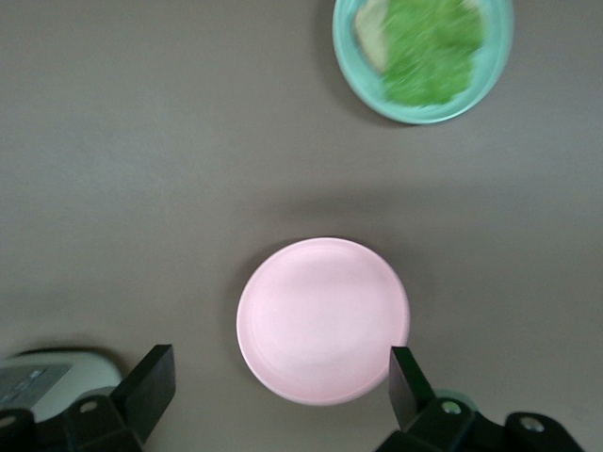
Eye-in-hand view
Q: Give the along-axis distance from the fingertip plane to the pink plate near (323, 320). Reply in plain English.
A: Counting only the direction the gripper points, the pink plate near (323, 320) is ahead of the jaw tips by 10.7 inches.
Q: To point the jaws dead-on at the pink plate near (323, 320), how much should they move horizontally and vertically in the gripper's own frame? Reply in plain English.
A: In the gripper's frame, pointing the fingers straight at the pink plate near (323, 320) calls for a shift of 1.3 inches right and 2.8 inches down.
